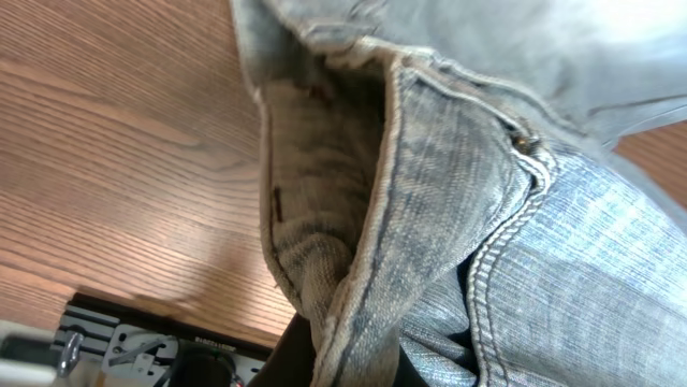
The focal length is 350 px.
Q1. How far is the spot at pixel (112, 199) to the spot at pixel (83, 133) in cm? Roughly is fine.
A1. As the crow flies, the spot at pixel (112, 199) to the spot at pixel (83, 133) is 6 cm.

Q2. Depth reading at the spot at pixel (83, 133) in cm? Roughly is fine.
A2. The spot at pixel (83, 133) has a depth from the camera of 31 cm.

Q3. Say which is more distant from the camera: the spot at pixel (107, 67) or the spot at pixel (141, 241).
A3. Ranking the spot at pixel (107, 67) and the spot at pixel (141, 241) by depth, the farther comes out as the spot at pixel (141, 241).

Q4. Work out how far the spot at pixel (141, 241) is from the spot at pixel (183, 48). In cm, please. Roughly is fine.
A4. The spot at pixel (183, 48) lies at a distance from the spot at pixel (141, 241) of about 19 cm.

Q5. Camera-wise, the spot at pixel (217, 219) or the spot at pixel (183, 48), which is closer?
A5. Of the spot at pixel (183, 48) and the spot at pixel (217, 219), the one nearer the lens is the spot at pixel (183, 48).

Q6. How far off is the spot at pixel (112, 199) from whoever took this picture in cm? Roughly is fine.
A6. From the viewpoint of this photo, the spot at pixel (112, 199) is 33 cm away.

